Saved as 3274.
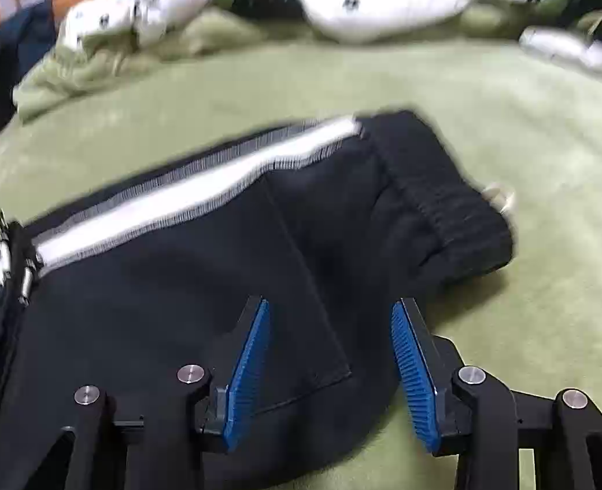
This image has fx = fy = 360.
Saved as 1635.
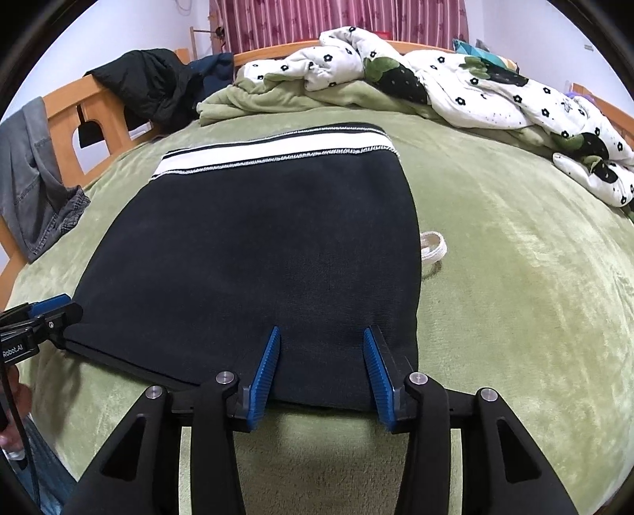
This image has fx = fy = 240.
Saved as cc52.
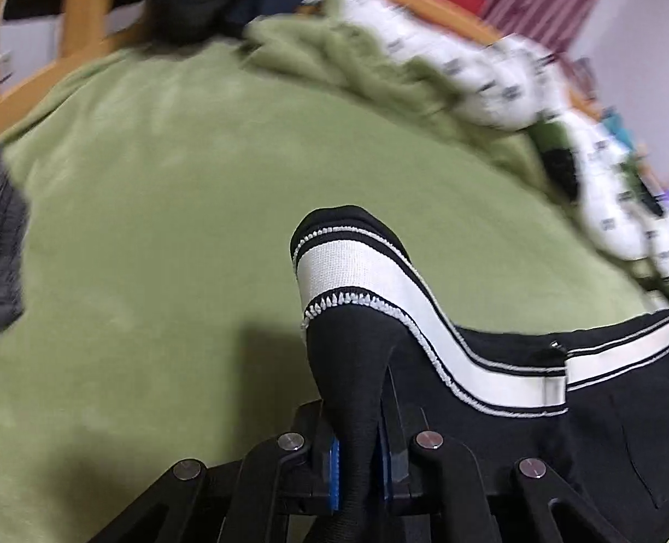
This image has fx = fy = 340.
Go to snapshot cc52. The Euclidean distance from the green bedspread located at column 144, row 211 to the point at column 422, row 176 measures 37.0 centimeters.
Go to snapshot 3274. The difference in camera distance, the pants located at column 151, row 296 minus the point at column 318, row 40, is -33.4 centimeters.
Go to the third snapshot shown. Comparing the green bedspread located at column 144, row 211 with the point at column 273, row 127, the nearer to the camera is the green bedspread located at column 144, row 211.
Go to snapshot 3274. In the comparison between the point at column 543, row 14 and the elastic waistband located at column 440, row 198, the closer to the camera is the elastic waistband located at column 440, row 198.
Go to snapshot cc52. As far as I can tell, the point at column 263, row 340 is 23.3 centimeters from the camera.
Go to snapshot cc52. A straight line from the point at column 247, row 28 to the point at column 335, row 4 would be 21.6 centimeters long.
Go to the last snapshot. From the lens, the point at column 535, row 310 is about 37.3 centimeters away.
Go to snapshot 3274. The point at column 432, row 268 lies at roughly 15.8 centimeters from the camera.
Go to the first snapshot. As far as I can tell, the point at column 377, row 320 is 16.8 centimeters from the camera.
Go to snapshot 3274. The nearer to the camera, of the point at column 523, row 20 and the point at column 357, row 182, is the point at column 357, row 182.
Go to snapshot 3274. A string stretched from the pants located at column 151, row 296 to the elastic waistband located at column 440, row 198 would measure 18.7 centimeters.
